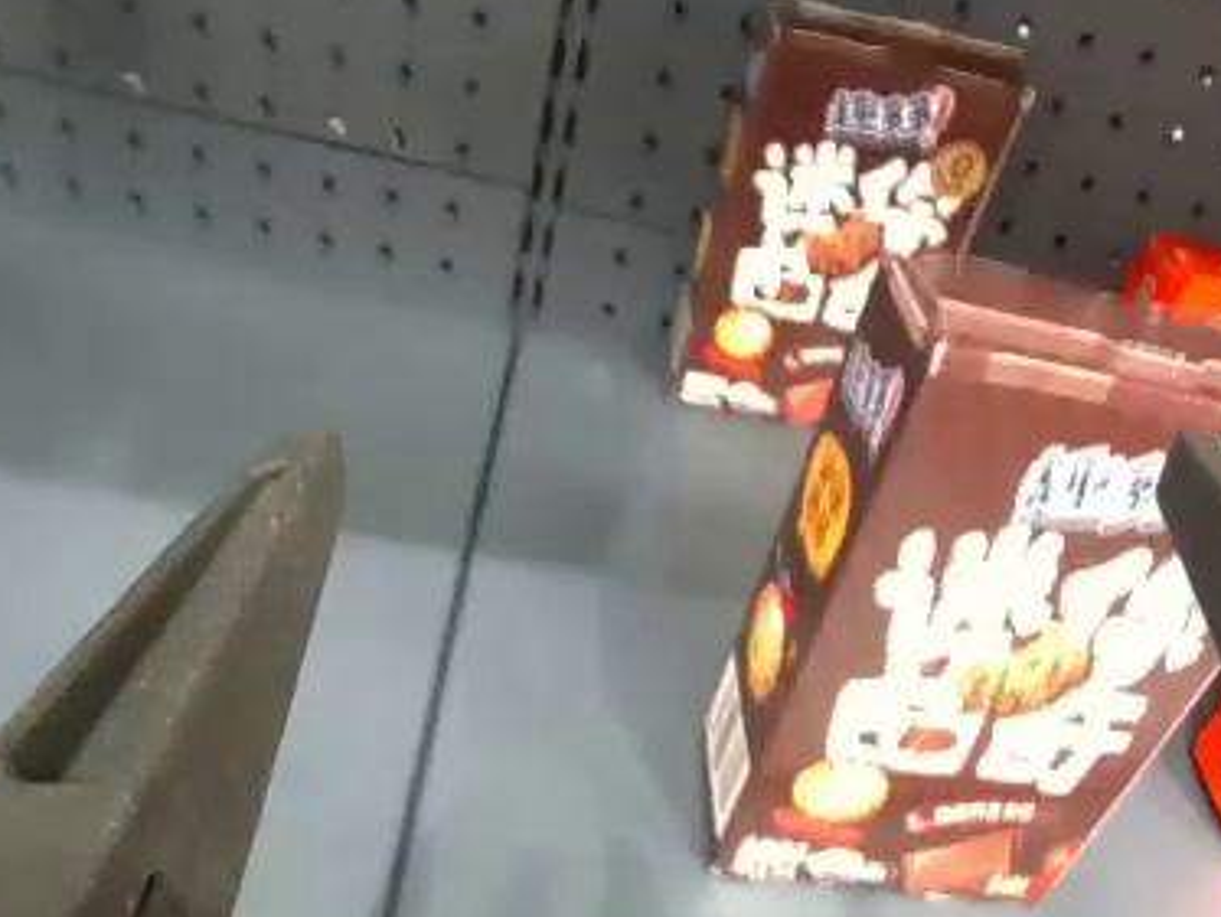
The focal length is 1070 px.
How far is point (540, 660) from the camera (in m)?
0.30
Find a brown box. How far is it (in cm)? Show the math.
Location: (967, 664)
Opposite edges: (783, 526), (1203, 688)
Span in pixels = sqrt((1203 - 783)**2 + (688 - 526)**2) = 450 px
Actual span ~ 9.5 cm
Distance from the camera = focal length * actual span / span in pixels = 1070 * 9.5 / 450 = 22.6 cm
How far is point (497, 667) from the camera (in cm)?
29.6
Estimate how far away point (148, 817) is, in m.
0.07
